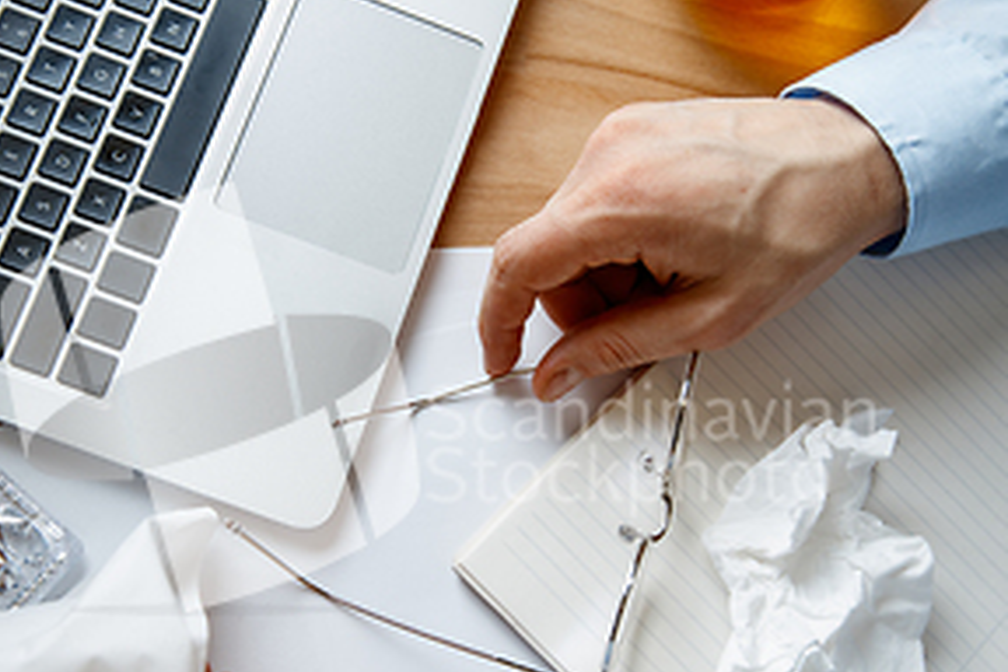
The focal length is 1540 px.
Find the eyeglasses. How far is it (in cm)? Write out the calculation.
Pixel: (624, 533)
Endpoints: (295, 582), (670, 502)
Span in pixels = √((670 − 295)² + (582 − 502)²) = 383 px
Physical span ≈ 15.1 cm
Distance = focal length × physical span / span in pixels = 1540 × 15.1 / 383 = 60.7 cm
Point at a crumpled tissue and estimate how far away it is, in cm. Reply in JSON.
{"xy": [817, 603], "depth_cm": 58.4}
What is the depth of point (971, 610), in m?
0.61
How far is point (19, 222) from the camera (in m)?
0.58
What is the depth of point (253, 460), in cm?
58.8
